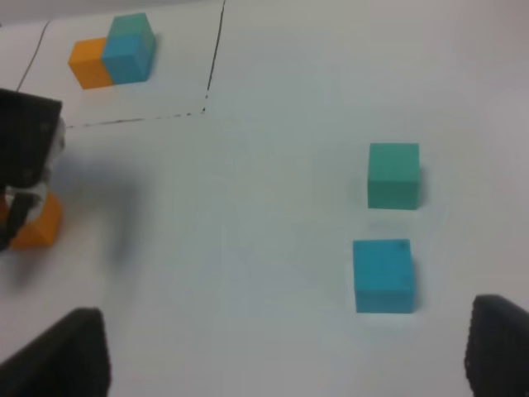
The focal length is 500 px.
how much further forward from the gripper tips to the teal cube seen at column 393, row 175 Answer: 268 millimeters
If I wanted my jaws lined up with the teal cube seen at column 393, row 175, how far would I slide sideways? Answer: right: 105 millimeters
